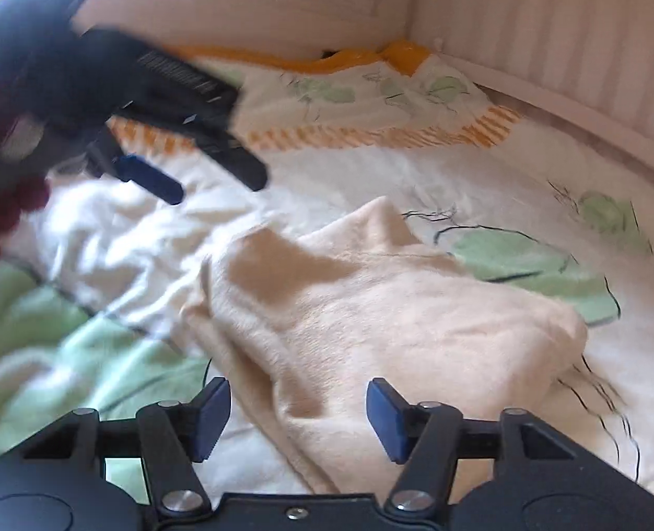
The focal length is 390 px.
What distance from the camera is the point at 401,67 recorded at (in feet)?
3.762

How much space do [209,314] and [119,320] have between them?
55mm

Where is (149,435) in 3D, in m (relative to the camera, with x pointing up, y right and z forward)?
(-0.036, -0.038, 0.071)

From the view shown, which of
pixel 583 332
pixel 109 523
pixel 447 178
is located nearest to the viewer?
pixel 109 523

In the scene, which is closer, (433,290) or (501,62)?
(433,290)

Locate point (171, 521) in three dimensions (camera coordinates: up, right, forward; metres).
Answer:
(-0.039, -0.024, 0.047)

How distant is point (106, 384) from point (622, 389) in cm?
36.5

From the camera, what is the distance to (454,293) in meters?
0.255

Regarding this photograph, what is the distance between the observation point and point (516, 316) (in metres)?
0.236

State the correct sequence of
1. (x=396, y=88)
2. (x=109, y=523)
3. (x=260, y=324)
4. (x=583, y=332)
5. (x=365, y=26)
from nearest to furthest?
(x=109, y=523) → (x=260, y=324) → (x=583, y=332) → (x=396, y=88) → (x=365, y=26)

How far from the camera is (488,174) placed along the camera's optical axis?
0.731 metres

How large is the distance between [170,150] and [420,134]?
1.862ft

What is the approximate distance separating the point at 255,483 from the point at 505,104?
123.3 cm

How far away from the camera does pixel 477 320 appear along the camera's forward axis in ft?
0.745

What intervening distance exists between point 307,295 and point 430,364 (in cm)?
8.4

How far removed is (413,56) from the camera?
3.744 feet

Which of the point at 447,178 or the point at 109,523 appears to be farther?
the point at 447,178

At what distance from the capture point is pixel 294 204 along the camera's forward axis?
40.6 cm

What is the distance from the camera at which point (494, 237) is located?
0.483m

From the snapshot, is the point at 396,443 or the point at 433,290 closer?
the point at 396,443

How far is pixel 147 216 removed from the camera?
322 millimetres

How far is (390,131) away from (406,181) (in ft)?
0.928

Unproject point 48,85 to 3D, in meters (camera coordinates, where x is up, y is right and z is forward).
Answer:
(0.070, -0.101, 0.107)
